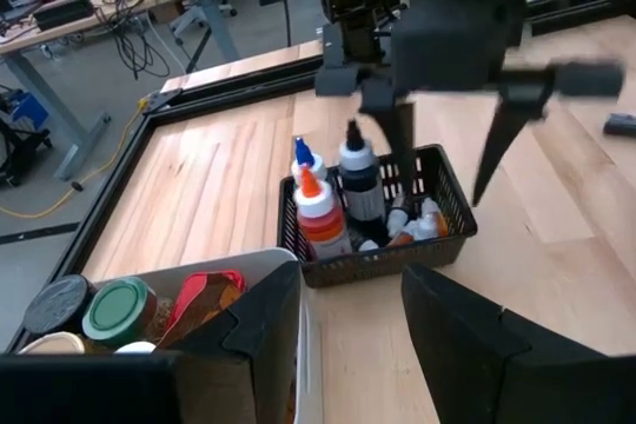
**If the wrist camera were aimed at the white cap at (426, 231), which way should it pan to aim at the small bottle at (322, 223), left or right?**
Left

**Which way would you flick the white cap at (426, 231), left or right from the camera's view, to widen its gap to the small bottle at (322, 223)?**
Right

